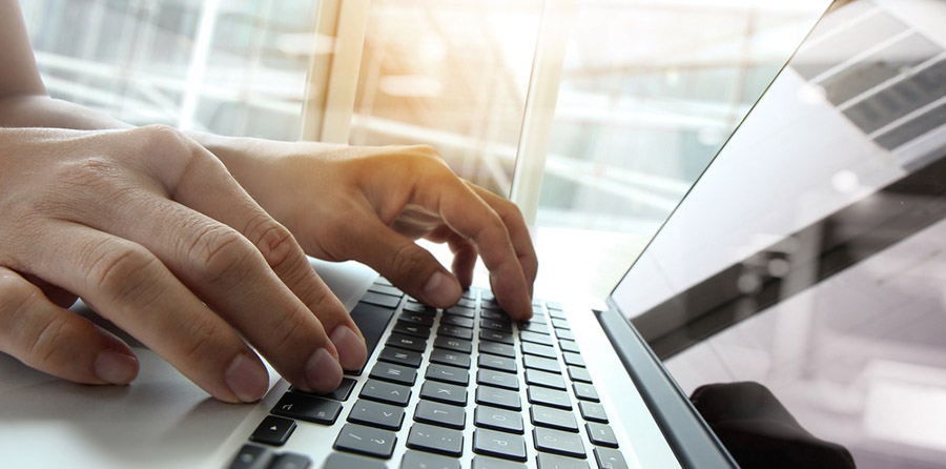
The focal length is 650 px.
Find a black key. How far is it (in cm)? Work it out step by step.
Location: (371, 324)
Edges: (361, 373), (372, 305)
Size in pixels = sqrt((372 - 361)^2 + (373 - 305)^2) = 69 px
True size: about 4.5 cm
Depth = focal length * true size / size in pixels = 650 * 4.5 / 69 = 42.4 cm
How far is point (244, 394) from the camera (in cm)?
27.0
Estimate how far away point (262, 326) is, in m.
0.29
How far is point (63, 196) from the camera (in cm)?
30.0
